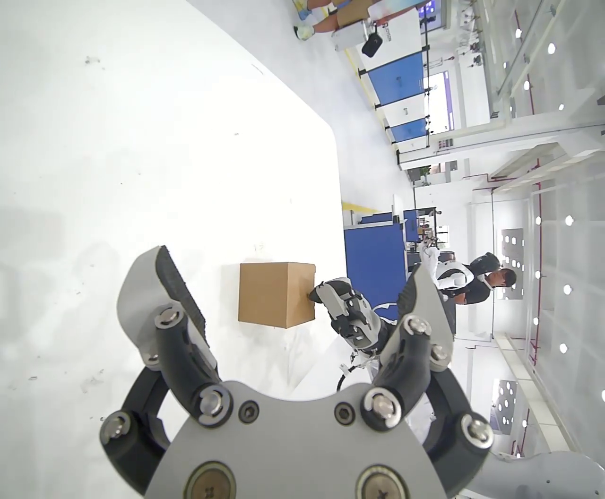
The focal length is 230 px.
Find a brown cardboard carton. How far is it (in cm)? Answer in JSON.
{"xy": [274, 290], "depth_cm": 28.4}
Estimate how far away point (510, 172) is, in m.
5.162
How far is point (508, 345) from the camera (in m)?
5.084
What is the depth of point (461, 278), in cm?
202.7
